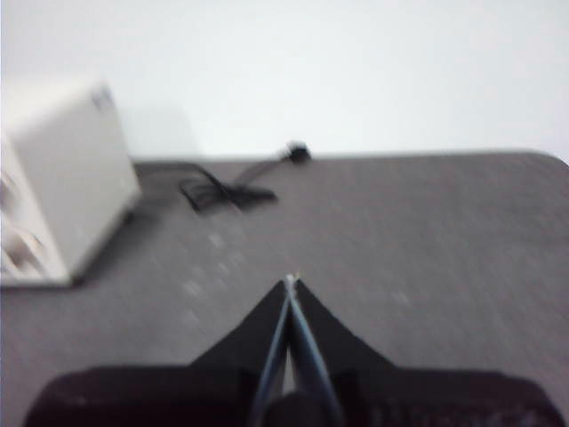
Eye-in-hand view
(1) What's the camera's distance to the point at 391,29, in cm?
Solution: 63.5
(2) What is the depth value of the point at 118,191, in cm?
Solution: 54.4
(3) the depth at the point at 491,296, in cm?
Solution: 43.1
(4) What's the depth of the point at 77,116 in this frame, in cm?
Solution: 44.9
